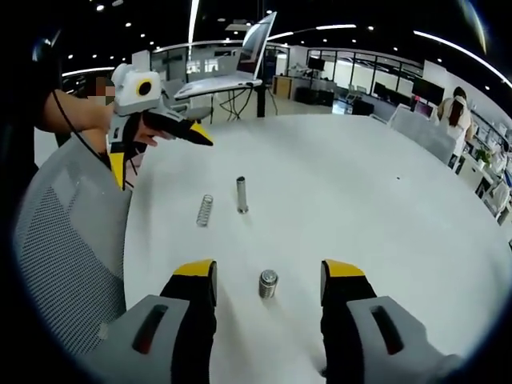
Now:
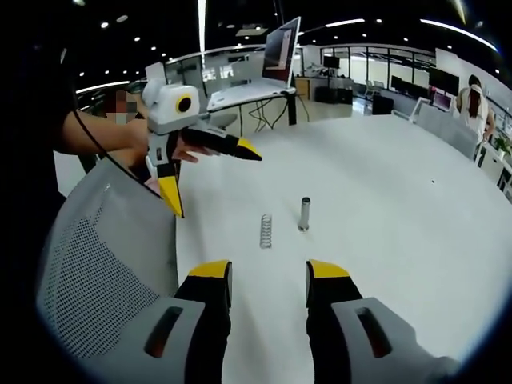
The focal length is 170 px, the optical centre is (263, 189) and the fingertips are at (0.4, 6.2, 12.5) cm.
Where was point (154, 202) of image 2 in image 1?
[109, 176]
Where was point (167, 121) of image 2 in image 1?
[128, 103]
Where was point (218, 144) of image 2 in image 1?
[173, 128]
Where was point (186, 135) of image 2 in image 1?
[147, 118]
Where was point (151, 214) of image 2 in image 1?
[110, 190]
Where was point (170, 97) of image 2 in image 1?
[132, 80]
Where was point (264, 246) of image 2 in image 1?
[200, 224]
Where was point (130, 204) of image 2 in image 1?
[91, 179]
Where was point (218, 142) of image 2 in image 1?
[173, 125]
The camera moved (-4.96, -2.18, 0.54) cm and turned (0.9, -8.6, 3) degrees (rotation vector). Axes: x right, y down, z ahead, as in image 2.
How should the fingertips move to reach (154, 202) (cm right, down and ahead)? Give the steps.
Same point in image 1: (109, 176)
Lens distortion: too large to triangulate
Estimated depth ≈ 27.0 cm
Right of the camera ≈ -20.2 cm
Down from the camera ≈ 2.3 cm
From the fingertips = (right, down, depth) − fingertips = (-20.2, 2.3, 27.0) − (0.4, 6.2, 12.5) = (-20.6, -3.9, 14.5) cm
If I closed now, would that point be between the fingertips? no
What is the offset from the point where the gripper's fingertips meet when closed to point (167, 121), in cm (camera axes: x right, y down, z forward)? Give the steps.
Same point in image 1: (128, 103)
Lens distortion: too large to triangulate
Estimated depth ≈ 18.6 cm
Right of the camera ≈ -12.6 cm
Down from the camera ≈ -9.1 cm
From the fingertips = (right, down, depth) − fingertips = (-12.6, -9.1, 18.6) − (0.4, 6.2, 12.5) = (-13.0, -15.3, 6.1) cm
If I closed now, would that point be between the fingertips? no
